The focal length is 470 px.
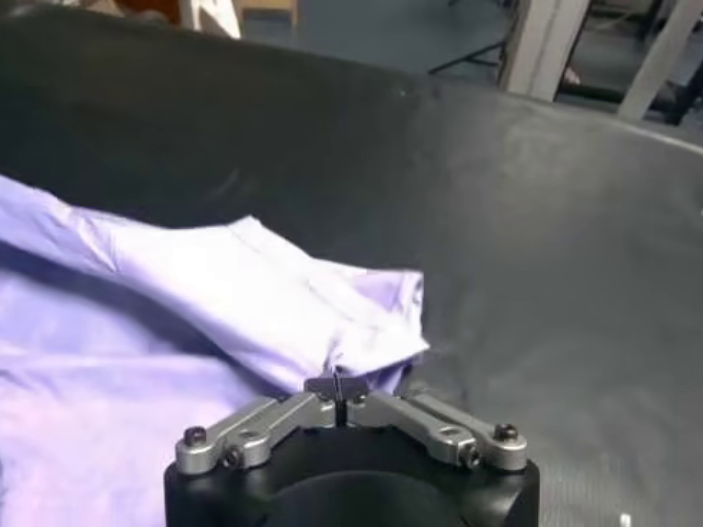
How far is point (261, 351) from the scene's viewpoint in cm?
26.4

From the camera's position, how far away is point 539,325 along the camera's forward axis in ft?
1.031

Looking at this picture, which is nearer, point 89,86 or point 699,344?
point 699,344

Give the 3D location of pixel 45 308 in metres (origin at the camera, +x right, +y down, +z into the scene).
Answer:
(-0.198, 0.029, 0.287)

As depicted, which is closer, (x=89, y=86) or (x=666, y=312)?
(x=666, y=312)

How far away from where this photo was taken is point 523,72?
116.6 cm

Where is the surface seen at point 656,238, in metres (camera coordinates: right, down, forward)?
(0.232, -0.019, 0.378)

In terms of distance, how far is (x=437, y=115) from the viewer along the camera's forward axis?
0.481m

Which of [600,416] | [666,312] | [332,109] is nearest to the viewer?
[600,416]

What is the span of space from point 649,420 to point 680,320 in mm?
87

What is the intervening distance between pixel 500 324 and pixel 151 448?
22.3 cm

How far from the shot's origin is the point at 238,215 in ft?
1.199

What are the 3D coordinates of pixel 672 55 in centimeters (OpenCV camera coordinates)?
(77.8, -50.7, 121.7)

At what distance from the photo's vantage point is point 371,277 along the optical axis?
1.043 ft

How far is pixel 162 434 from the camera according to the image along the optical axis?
0.254m

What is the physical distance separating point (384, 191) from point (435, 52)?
2.356 m

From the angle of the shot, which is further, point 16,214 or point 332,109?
point 332,109

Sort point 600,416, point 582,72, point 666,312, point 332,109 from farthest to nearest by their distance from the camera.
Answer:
point 582,72, point 332,109, point 666,312, point 600,416

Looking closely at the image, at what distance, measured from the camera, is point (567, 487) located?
0.245 metres

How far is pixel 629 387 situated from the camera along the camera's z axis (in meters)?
0.288

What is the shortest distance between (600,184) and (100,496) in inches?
16.92

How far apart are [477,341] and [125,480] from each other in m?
0.215

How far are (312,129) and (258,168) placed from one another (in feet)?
0.256
